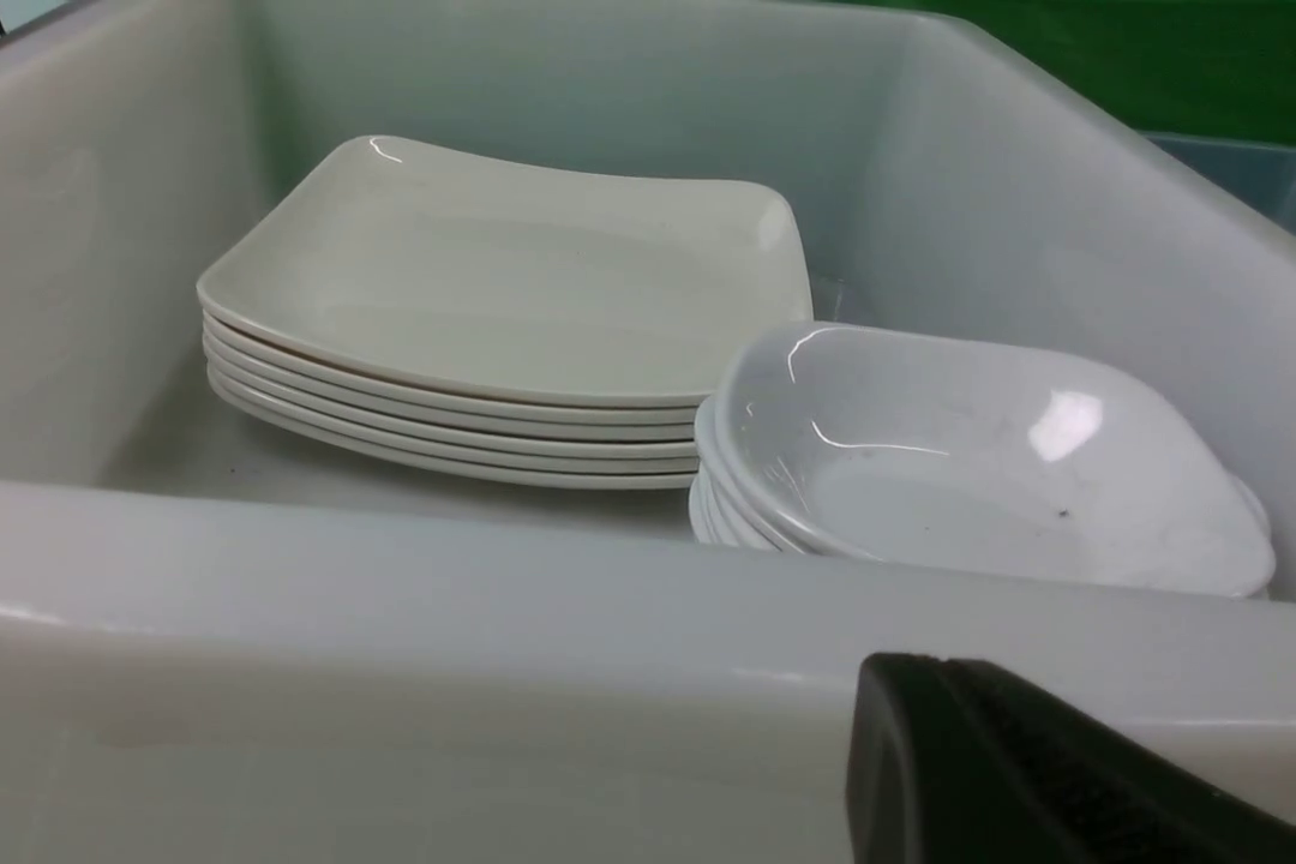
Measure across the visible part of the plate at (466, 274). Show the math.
Real size ~ 24.3 cm
Opposite edges: (240, 242), (810, 314)
Size in pixels = sqrt((810 - 240)**2 + (314 - 242)**2) = 575 px
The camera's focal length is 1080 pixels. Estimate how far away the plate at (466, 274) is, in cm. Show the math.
Distance = focal length * real size / size in pixels = 1080 * 24.3 / 575 = 45.6 cm
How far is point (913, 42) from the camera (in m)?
0.552
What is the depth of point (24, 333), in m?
0.354
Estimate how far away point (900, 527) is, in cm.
27.6
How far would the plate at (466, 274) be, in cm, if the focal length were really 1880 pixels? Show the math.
Distance = focal length * real size / size in pixels = 1880 * 24.3 / 575 = 79.5 cm
